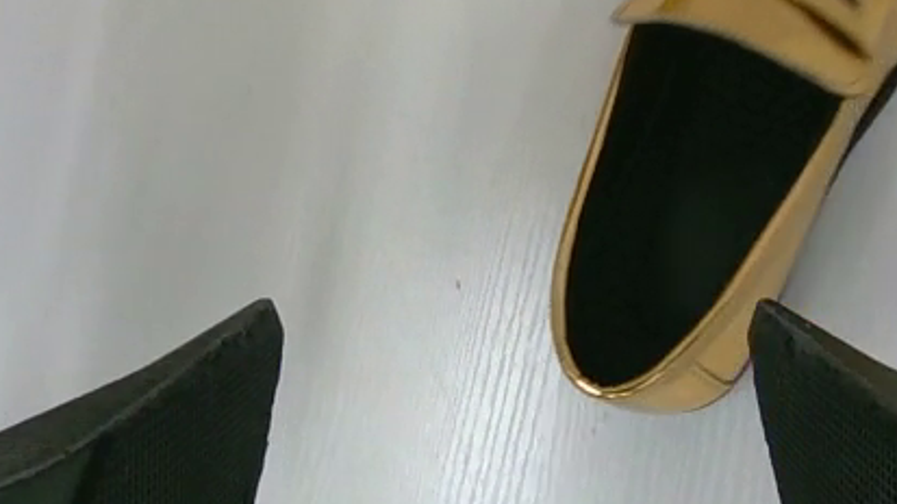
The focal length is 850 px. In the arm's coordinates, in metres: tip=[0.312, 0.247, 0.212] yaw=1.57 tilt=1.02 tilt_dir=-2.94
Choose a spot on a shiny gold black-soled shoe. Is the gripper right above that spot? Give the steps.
Shiny gold black-soled shoe: pixel (774, 14)
Going straight down, the gripper lands at: (628, 314)
Gap right in the picture ~ 0.045 m
Gap up in the picture ~ 0.090 m
Picture right, in the arm's axes = (cos(yaw), sin(yaw)) = (cos(1.57), sin(1.57)) = (0.001, 1.000)
Picture up, in the arm's axes = (-sin(yaw), cos(yaw)) = (-1.000, 0.001)
Move = gap right * picture right + gap up * picture up = 0.045 * (0.001, 1.000) + 0.090 * (-1.000, 0.001) = (-0.090, 0.045) m
New position = tip + move = (0.312, 0.247) + (-0.090, 0.045) = (0.222, 0.292) m
Distance to move = sqrt((-0.090)**2 + 0.045**2) = 0.101 m
Lined up (within 0.02 m)? 0.101 >= 0.02, so no
